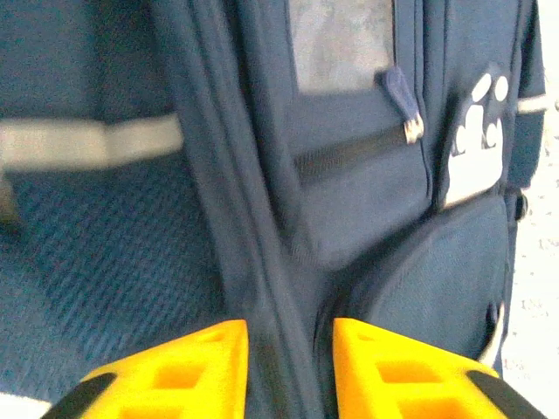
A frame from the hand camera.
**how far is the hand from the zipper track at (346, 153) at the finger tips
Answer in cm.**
Distance is 8.5 centimetres.

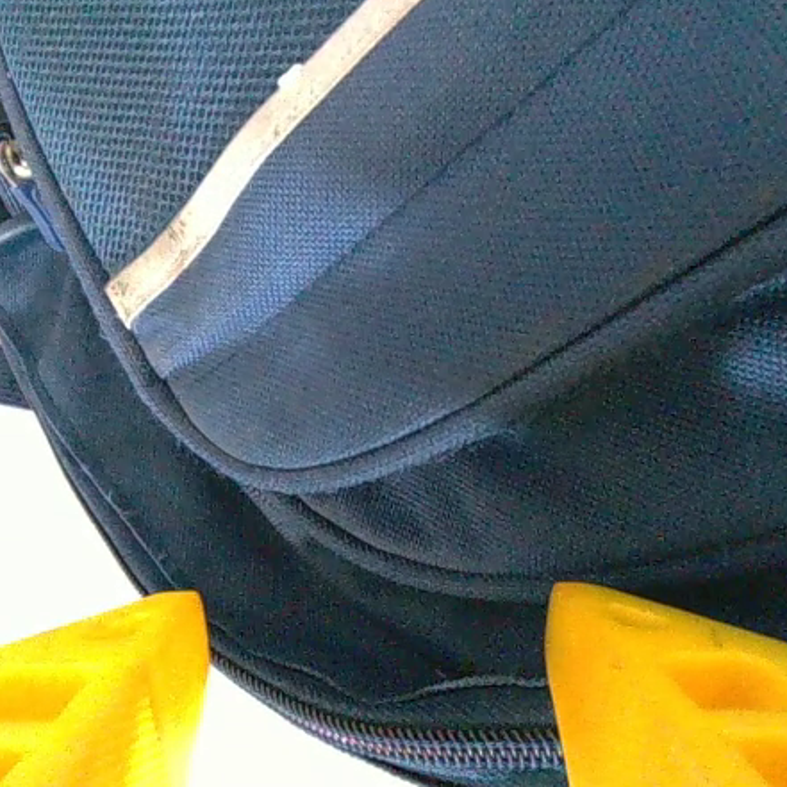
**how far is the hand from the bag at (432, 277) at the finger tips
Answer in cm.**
Distance is 4.7 centimetres.

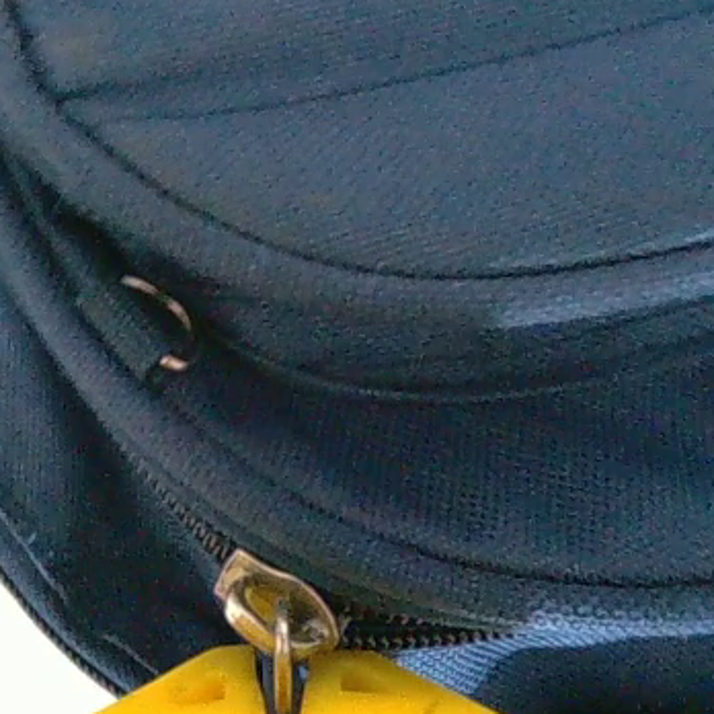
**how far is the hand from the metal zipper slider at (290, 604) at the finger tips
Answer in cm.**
Distance is 1.3 centimetres.

